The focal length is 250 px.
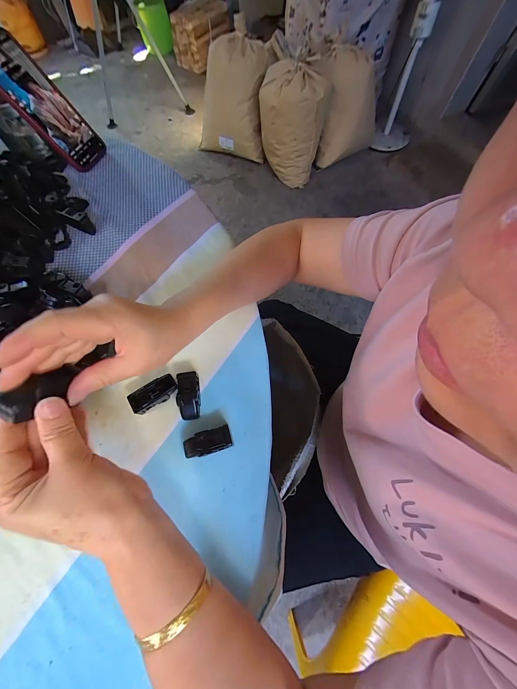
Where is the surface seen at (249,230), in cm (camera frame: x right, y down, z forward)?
(-5.2, -69.8, 153.9)

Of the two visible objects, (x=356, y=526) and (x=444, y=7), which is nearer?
(x=356, y=526)

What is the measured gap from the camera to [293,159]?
1536 mm

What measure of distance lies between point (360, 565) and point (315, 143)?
1938mm

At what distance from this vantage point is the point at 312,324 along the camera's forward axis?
60.5 cm

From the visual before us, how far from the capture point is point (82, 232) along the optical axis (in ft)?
1.254

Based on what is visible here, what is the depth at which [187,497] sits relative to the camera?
0.778 feet

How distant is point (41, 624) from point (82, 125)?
0.652 meters

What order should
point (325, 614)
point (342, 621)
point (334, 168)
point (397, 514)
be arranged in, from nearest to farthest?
point (397, 514)
point (342, 621)
point (325, 614)
point (334, 168)

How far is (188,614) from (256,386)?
18.1 centimetres

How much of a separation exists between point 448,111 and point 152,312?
2505mm

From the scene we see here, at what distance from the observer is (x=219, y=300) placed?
270 millimetres

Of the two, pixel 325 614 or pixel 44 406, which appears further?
pixel 325 614

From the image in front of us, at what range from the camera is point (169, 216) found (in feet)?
1.255

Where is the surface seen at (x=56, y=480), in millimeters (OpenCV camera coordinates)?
(-127, 85, 158)

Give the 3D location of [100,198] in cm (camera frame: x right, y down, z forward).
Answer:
(-25.8, -23.9, 41.2)

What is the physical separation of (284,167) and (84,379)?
1.823m

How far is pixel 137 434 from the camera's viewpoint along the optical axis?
0.868 ft

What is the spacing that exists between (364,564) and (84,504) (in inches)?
19.30

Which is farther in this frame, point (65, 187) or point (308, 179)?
point (308, 179)

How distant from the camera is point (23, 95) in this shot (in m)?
0.369

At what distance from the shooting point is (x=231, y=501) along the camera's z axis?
0.242m

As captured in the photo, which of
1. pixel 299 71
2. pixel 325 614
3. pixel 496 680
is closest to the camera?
pixel 496 680
